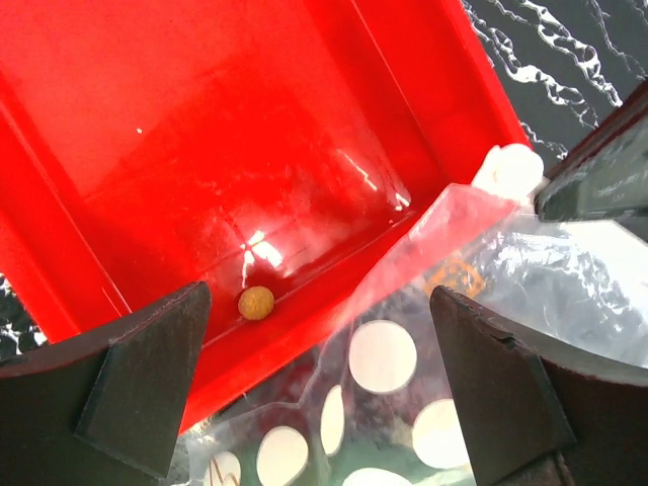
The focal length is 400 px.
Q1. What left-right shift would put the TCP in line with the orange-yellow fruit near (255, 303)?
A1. left 4.4 cm

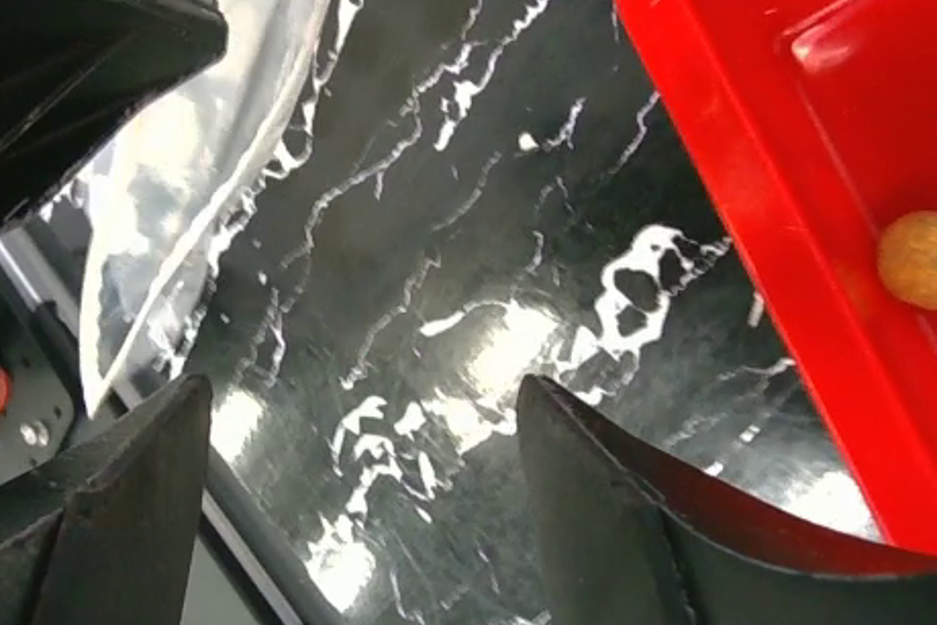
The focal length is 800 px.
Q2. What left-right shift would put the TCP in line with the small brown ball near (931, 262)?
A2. right 13.3 cm

